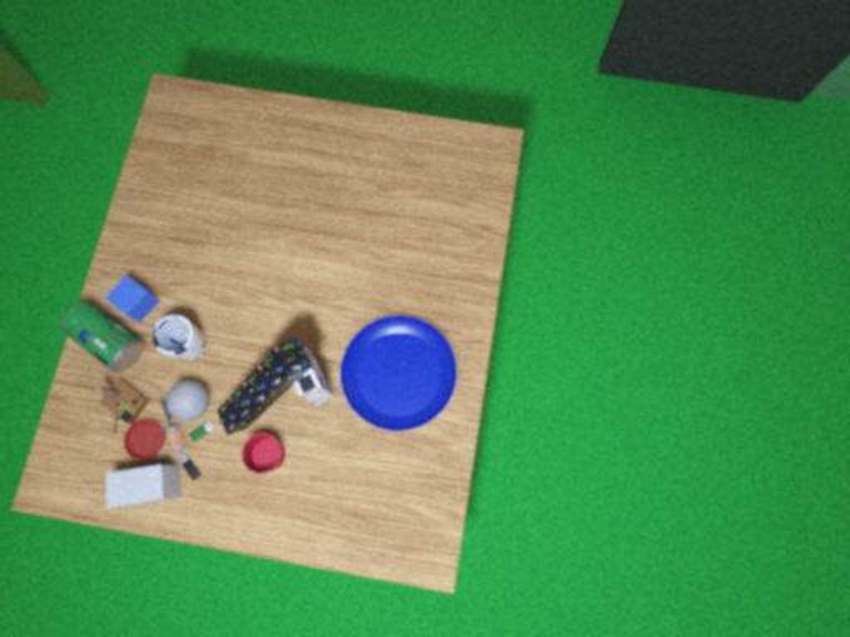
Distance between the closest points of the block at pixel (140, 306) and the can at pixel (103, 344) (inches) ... 0.8
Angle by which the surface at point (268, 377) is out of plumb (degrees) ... 41
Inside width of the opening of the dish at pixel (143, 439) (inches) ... 2.4
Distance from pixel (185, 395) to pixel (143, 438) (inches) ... 4.9
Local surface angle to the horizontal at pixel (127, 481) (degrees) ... 0
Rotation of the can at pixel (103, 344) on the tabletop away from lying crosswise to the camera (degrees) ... 36
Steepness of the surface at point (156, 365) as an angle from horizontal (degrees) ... 0
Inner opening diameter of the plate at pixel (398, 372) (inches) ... 7.5
